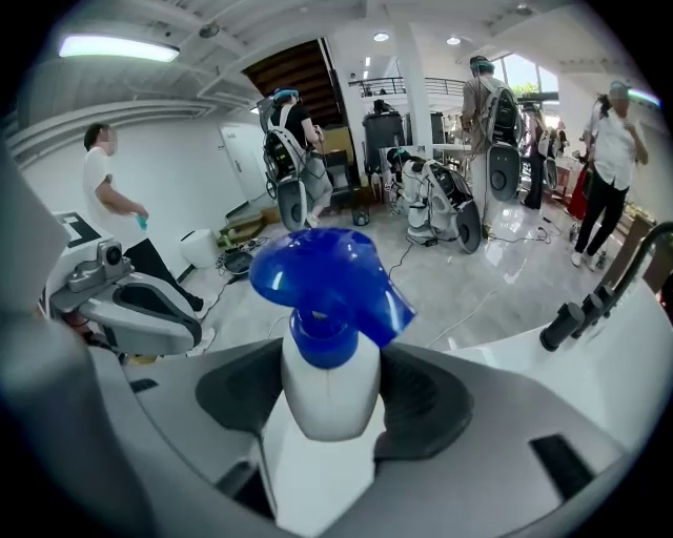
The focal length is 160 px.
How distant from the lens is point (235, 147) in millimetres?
3068

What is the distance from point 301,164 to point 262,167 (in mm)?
4270

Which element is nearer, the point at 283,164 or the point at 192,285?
the point at 283,164

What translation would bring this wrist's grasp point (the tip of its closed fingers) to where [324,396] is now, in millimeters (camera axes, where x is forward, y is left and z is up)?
(-36, -2, -18)

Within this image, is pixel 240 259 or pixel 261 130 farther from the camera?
pixel 261 130

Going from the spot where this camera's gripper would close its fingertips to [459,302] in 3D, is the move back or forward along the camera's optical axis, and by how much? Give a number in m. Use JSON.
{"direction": "forward", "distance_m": 0.729}

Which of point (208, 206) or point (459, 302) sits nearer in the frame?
point (459, 302)

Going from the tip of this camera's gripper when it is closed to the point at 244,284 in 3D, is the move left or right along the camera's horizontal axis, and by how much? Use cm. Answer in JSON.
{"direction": "left", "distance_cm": 88.7}

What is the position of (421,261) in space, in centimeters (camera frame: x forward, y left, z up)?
(118.5, -69.5, 2.5)

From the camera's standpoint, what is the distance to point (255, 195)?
388.1 centimetres

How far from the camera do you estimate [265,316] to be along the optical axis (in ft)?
3.572

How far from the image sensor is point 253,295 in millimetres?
1304

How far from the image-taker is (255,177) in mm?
3885

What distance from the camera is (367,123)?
191.8 centimetres

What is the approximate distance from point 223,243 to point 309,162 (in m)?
2.124

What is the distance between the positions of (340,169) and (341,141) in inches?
18.97

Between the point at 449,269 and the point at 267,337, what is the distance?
1374mm

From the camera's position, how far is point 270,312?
111.3cm

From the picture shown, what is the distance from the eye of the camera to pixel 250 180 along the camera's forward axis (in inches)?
146.49

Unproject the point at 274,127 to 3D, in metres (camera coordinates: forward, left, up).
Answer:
(0.942, 0.442, 1.025)

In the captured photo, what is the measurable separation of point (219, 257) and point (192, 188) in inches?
57.78

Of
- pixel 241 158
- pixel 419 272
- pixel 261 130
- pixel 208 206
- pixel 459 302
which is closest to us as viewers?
pixel 459 302

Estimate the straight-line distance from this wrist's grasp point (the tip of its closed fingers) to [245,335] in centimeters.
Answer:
116.0

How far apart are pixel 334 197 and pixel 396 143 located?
1.100 meters

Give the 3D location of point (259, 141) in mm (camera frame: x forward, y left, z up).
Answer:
(3959, 2311, 3805)

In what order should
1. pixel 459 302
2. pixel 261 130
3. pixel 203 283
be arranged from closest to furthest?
pixel 459 302
pixel 203 283
pixel 261 130

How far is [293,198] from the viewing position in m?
1.263
